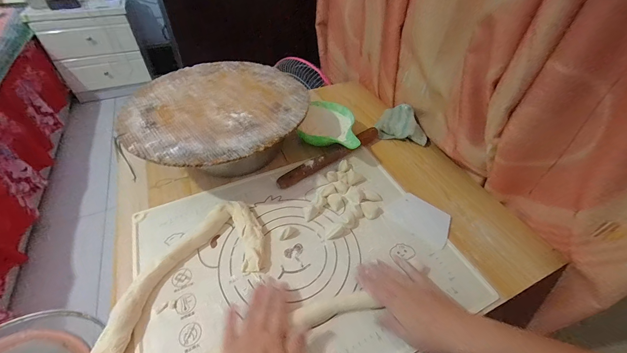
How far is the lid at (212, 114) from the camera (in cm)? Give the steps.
Edge pixels: (116, 132), (308, 93)
True span: about 39.8 cm
Span in the image = sqrt((308 - 116)^2 + (132 - 93)^2) = 196 px
Focal length: about 270 px
Distance = focal length * true span / span in the image = 270 * 39.8 / 196 = 54.8 cm
